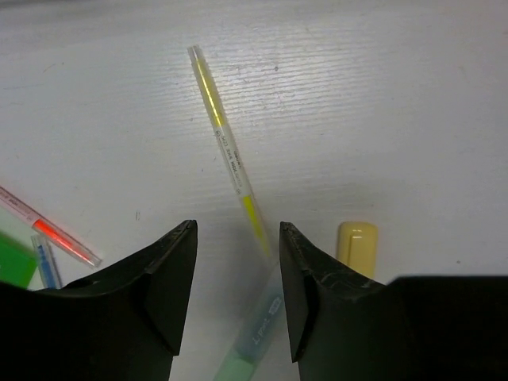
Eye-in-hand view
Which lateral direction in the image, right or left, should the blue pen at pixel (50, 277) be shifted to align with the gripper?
right

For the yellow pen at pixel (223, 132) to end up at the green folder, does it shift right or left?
left

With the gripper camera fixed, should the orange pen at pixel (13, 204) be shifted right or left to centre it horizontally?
right

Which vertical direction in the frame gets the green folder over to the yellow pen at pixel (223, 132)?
up

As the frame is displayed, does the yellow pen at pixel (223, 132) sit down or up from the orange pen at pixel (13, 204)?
up

